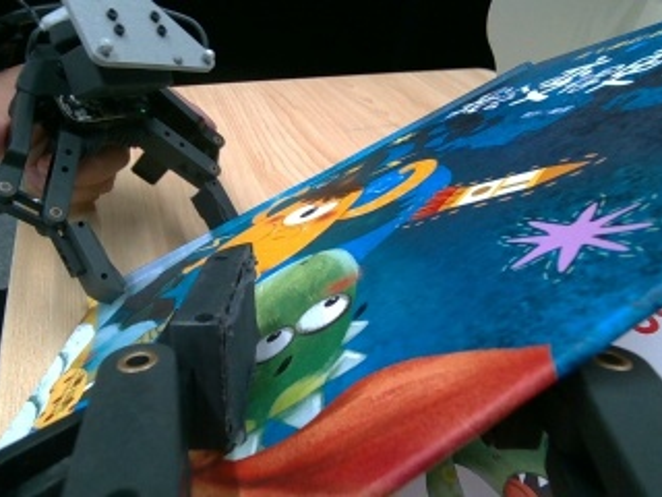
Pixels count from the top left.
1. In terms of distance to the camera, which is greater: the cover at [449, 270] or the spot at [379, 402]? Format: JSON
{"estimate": "cover at [449, 270]"}
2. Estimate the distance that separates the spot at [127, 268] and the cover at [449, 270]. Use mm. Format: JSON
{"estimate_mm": 234}
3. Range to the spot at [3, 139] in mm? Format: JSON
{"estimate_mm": 207}
